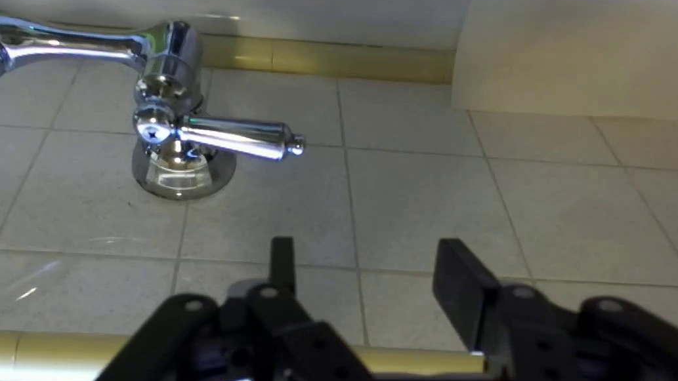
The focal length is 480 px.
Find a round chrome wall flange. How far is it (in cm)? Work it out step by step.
Pixel: (183, 170)
Edges: (132, 159), (227, 182)
Apparent size = √((227 - 132)² + (182 - 159)²) = 98 px
Actual size ≈ 6.7 cm
Depth = focal length · actual size / apparent size = 480 · 6.7 / 98 = 32.8 cm
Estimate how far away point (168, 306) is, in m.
0.116
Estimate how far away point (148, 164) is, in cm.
32.2
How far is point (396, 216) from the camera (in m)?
0.327
